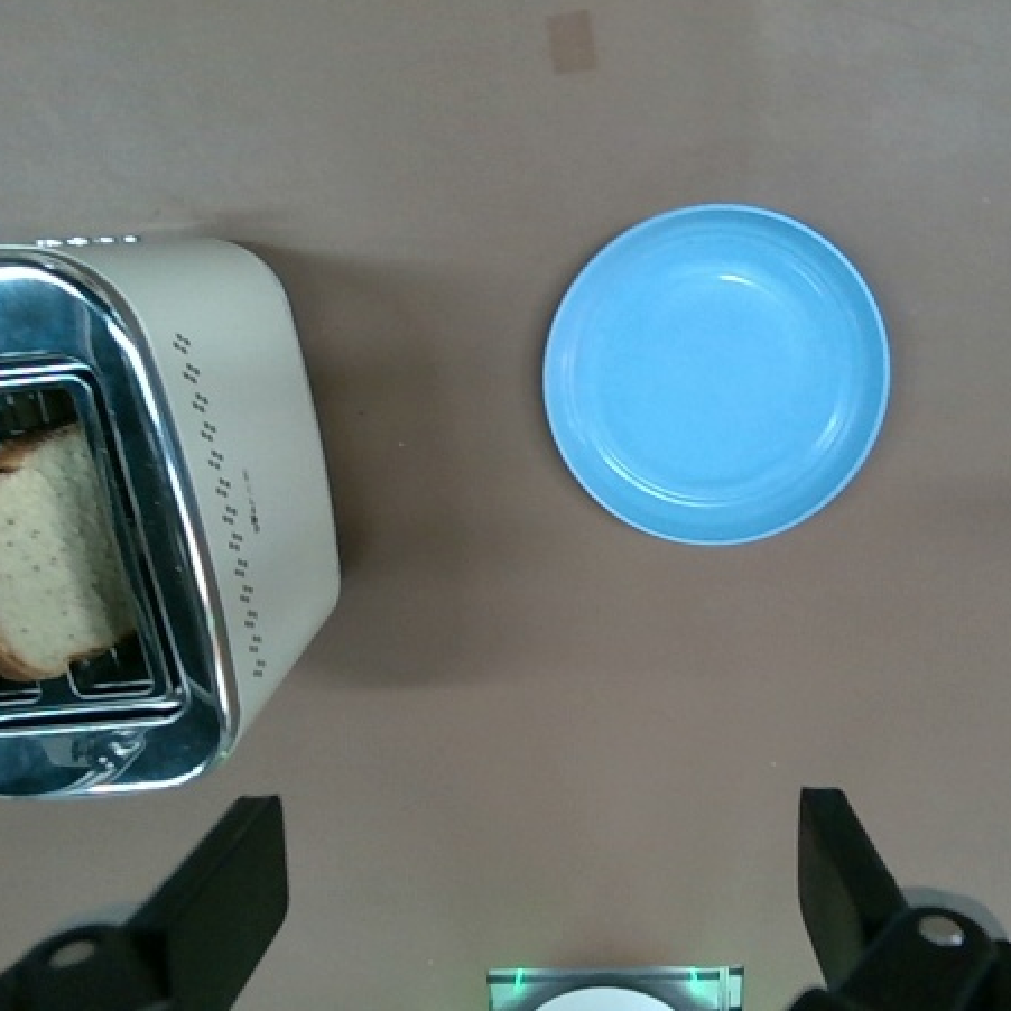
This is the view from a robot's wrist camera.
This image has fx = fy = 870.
1. I'm trying to figure out the layout here. Is the toaster on the left or the right of the blue plate seen at x=718, y=382 in the photo?
left
2. Is the blue plate seen at x=718, y=382 less wide than 88 mm? (yes/no)
no
